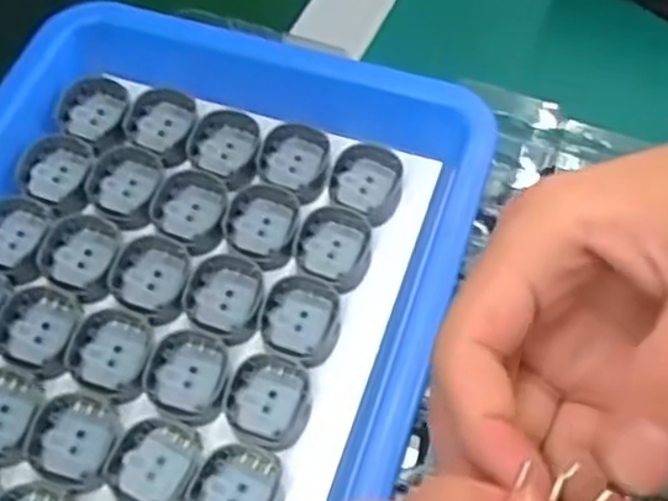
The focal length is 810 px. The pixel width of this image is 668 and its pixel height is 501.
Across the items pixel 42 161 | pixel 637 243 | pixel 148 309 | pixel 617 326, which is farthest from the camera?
pixel 42 161

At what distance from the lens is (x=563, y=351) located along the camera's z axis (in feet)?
0.69

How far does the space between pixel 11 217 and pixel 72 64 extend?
6.8 cm

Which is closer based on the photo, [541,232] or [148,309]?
[541,232]

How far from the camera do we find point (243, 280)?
0.906ft

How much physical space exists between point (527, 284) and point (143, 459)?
130mm

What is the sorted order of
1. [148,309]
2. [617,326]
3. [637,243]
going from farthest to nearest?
1. [148,309]
2. [617,326]
3. [637,243]

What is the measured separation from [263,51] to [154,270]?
0.09 m

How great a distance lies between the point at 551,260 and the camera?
18.5 centimetres

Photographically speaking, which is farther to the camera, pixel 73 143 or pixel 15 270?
pixel 73 143

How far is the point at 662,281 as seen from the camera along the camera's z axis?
0.590 feet

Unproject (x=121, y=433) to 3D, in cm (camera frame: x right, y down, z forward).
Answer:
(-6.5, 5.6, 24.7)

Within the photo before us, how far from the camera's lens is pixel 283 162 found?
0.30 meters

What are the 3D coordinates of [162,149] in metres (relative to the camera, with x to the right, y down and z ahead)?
(-0.064, -0.037, 0.307)

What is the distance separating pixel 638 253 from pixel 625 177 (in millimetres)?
21

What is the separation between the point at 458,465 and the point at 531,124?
18.5 centimetres

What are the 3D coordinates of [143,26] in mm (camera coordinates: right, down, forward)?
(-72, -85, 317)

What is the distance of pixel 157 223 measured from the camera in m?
0.29

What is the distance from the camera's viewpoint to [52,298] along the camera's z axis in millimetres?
273

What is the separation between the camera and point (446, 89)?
0.30 meters

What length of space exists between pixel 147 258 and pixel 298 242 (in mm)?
52

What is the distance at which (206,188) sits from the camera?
0.30 metres
